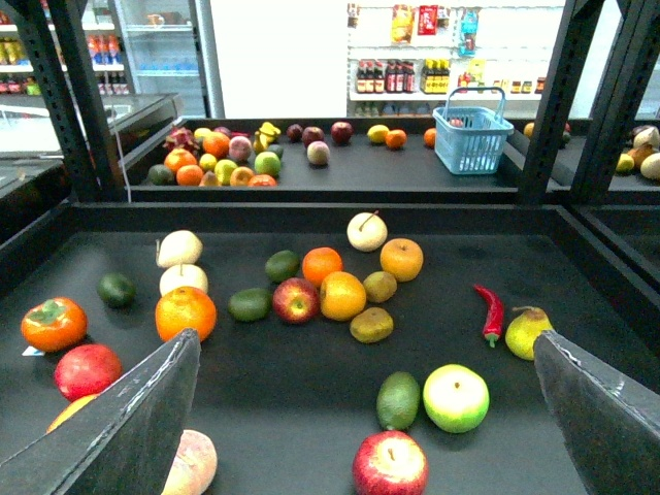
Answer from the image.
Prompt: Give your best guess for how wide the golden-yellow fruit is. A rough figure will do.
Response: Looks like 8 cm.

Prompt: How far into the scene is the golden-yellow fruit, counting from the camera? A rough figure will do.
Response: Its depth is about 70 cm.

Prompt: the green-yellow apple at pixel 456,397 or the red apple at pixel 390,464 nearer to camera
Response: Looks like the red apple.

Prompt: What's the distance to the red chili from the camera position? A rough figure will do.
Response: I'd estimate 72 cm.

